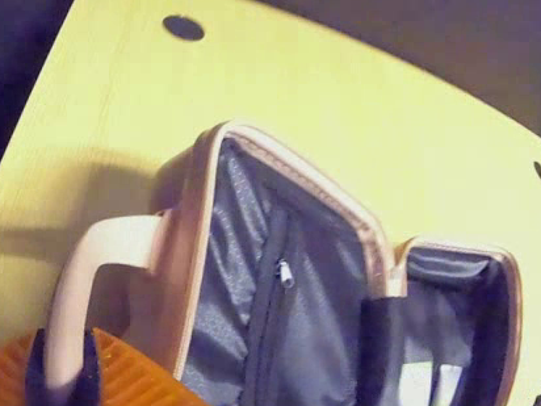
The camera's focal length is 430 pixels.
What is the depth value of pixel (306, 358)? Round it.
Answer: roughly 27 centimeters
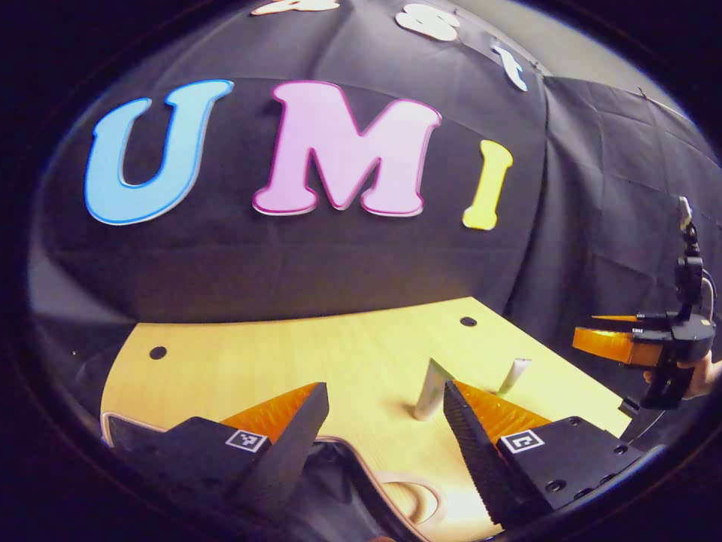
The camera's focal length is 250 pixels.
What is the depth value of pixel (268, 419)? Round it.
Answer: roughly 8 centimeters
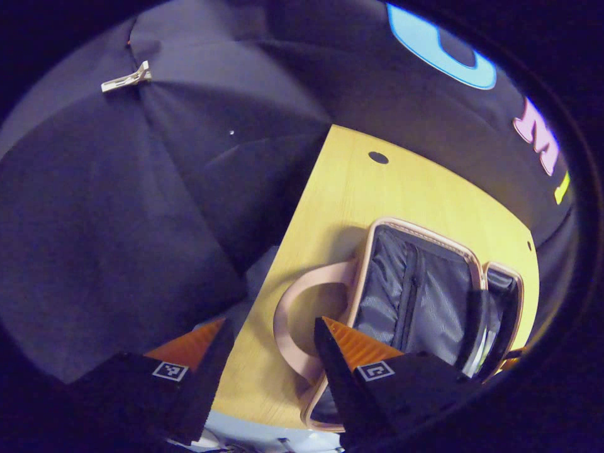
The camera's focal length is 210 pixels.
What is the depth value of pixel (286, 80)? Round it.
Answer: roughly 37 centimeters
